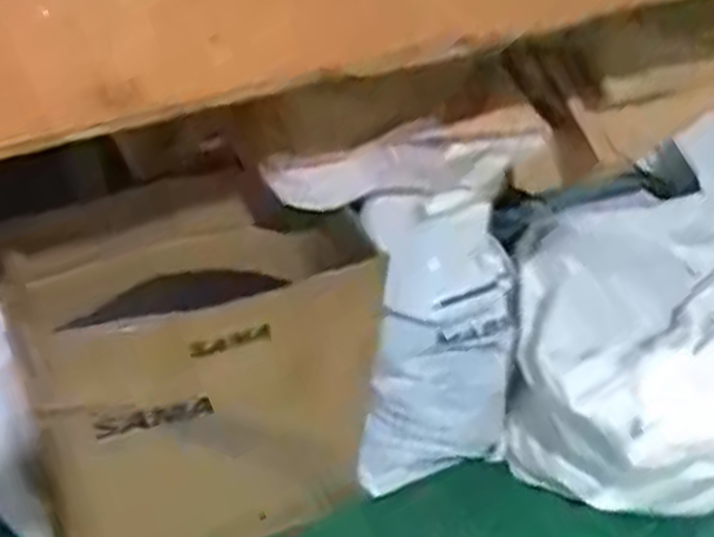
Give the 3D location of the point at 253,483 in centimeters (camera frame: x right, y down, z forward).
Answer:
(-15.7, 32.8, 140.1)

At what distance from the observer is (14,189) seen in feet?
4.006

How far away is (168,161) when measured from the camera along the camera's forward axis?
4.285ft

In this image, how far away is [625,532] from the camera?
5.345ft

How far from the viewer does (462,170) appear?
140.8 cm

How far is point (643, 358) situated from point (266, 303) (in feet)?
2.123

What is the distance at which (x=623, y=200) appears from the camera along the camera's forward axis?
1827 mm

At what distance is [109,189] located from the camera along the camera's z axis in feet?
4.321

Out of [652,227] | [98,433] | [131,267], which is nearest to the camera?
[98,433]

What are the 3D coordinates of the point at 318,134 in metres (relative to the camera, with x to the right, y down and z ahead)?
(-0.058, -0.200, 1.389)

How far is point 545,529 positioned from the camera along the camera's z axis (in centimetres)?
162.8

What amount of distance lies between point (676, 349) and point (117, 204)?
34.58 inches

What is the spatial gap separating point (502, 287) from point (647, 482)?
0.435 meters

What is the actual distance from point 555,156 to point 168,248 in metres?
0.756

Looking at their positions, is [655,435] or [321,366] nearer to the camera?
[321,366]

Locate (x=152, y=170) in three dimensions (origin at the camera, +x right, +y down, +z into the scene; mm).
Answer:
(-291, -140, 1310)

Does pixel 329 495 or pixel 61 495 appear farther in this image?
pixel 329 495

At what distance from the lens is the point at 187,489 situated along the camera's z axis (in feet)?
4.461

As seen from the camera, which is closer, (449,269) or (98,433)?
(98,433)

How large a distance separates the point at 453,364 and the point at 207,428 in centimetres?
44.6

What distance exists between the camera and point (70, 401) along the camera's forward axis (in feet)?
3.845

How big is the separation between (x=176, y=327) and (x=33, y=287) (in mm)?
304

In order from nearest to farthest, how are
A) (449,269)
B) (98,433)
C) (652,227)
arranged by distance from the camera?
1. (98,433)
2. (449,269)
3. (652,227)
